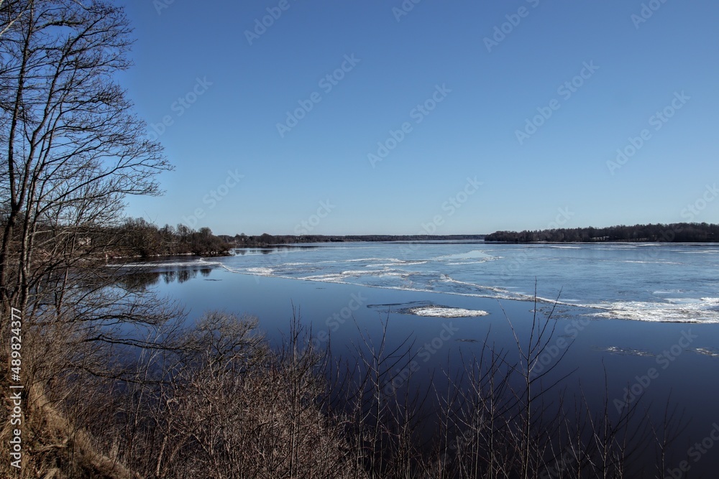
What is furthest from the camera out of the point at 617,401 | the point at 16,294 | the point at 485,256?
the point at 485,256

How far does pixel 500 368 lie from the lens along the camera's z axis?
31.5 feet

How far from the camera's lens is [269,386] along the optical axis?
5.94 meters

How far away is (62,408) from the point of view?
19.9 ft

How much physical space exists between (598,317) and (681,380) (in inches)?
219

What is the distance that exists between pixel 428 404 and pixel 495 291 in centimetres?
1351

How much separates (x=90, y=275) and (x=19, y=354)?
4.22m

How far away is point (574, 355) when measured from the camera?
34.7 ft

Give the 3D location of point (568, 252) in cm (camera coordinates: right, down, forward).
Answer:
(2628, 163, 5291)

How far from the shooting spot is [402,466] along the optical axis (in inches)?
152

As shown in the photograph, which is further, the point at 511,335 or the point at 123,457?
the point at 511,335

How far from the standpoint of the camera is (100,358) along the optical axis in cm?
888

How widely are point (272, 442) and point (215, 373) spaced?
3329mm

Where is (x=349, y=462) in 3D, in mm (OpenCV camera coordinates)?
(-114, 2622, 4945)

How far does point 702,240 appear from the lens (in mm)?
74750

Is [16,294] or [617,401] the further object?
[617,401]

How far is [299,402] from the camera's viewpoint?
163 inches

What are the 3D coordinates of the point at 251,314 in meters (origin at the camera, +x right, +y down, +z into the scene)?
(-4.05, 2.83, 15.74)

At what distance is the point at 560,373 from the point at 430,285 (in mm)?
13650

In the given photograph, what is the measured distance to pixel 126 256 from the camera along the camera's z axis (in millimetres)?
10148

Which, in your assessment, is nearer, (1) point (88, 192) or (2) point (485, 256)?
(1) point (88, 192)

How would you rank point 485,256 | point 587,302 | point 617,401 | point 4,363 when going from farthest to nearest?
point 485,256
point 587,302
point 617,401
point 4,363

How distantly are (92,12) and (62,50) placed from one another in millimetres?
805
